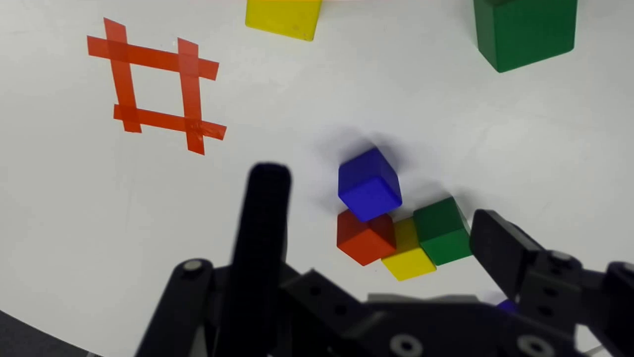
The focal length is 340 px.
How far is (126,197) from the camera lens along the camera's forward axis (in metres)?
0.43

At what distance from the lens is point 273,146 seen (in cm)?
36.9

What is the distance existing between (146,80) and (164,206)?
0.573ft

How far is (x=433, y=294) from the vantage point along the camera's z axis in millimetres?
528

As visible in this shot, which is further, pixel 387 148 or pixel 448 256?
pixel 448 256

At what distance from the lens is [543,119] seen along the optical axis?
326mm

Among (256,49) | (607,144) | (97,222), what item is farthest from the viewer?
(97,222)

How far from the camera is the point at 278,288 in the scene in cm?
9.5

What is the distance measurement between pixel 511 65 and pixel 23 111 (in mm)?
470

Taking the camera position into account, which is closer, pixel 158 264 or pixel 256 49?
pixel 256 49

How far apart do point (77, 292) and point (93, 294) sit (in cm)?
2.8

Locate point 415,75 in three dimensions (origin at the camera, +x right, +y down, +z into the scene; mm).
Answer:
(94, -93, 307)

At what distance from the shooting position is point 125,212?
0.45 m

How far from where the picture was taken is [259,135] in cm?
36.0

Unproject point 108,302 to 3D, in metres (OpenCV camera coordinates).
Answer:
(-0.370, 0.226, 0.616)

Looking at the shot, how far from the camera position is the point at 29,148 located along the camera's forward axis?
395 millimetres

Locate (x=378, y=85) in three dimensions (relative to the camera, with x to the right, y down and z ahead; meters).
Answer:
(0.062, -0.087, 0.315)

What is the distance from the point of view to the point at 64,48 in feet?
1.03

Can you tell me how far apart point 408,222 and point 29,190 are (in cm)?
48.6

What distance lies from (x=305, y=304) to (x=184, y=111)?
12.16 inches

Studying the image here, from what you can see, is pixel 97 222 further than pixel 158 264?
No

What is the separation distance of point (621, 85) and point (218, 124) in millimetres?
376

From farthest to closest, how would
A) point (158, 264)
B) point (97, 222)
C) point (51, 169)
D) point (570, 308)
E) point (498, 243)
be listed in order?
1. point (158, 264)
2. point (97, 222)
3. point (51, 169)
4. point (498, 243)
5. point (570, 308)
